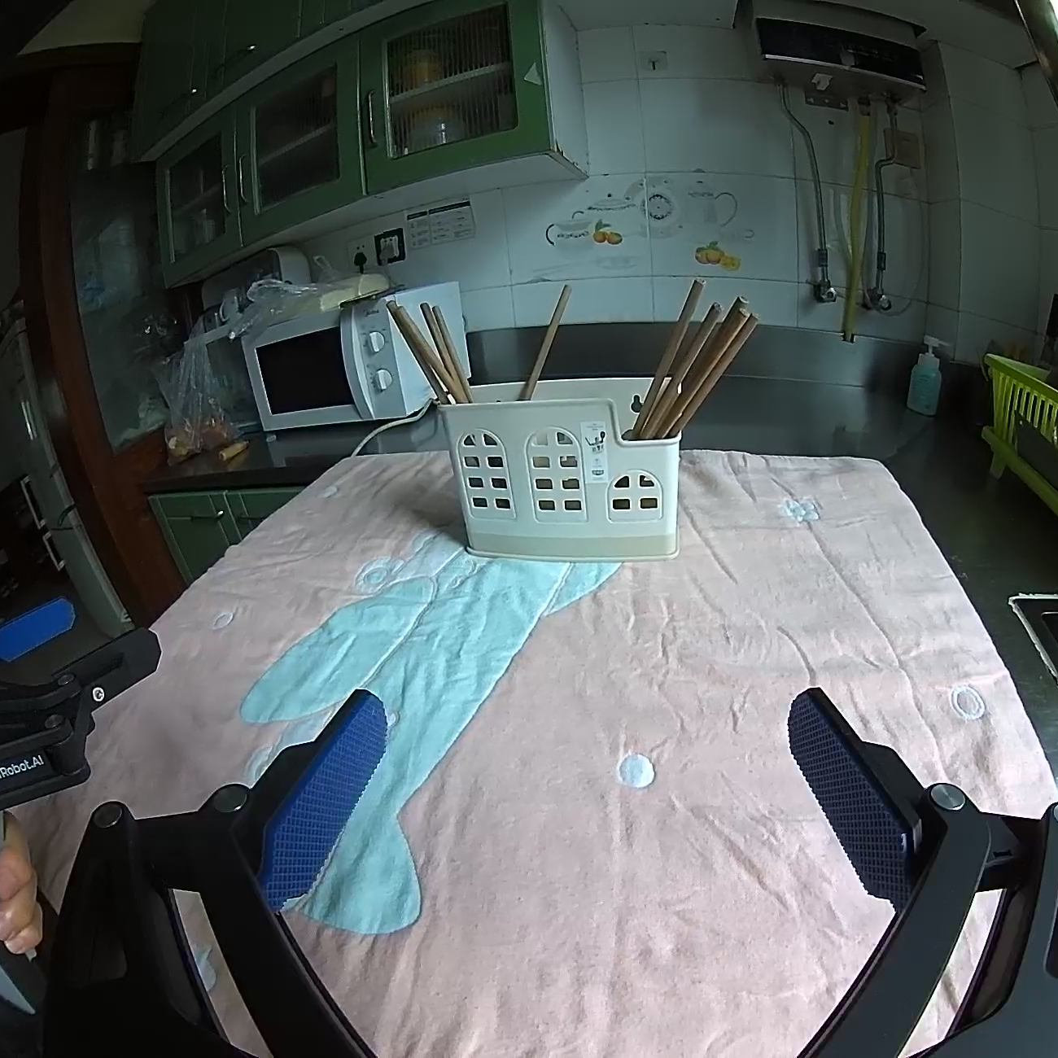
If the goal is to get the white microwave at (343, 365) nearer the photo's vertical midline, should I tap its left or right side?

Left

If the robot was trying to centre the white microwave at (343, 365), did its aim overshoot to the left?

No

